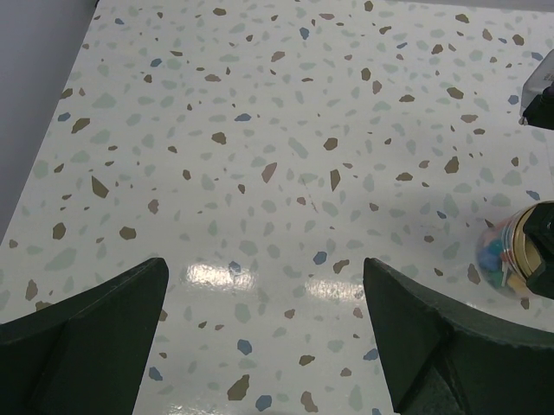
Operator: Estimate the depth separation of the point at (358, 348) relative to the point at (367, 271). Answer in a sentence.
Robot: The point at (358, 348) is farther by 0.178 m.
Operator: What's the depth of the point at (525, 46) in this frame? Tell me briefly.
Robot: Estimated at 0.439 m.
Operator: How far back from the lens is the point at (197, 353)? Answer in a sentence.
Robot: It's 0.319 m away.
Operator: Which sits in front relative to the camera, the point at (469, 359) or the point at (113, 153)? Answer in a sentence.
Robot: The point at (469, 359) is closer.
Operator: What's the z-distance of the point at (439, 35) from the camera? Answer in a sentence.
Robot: The camera is 0.447 m from the point at (439, 35).
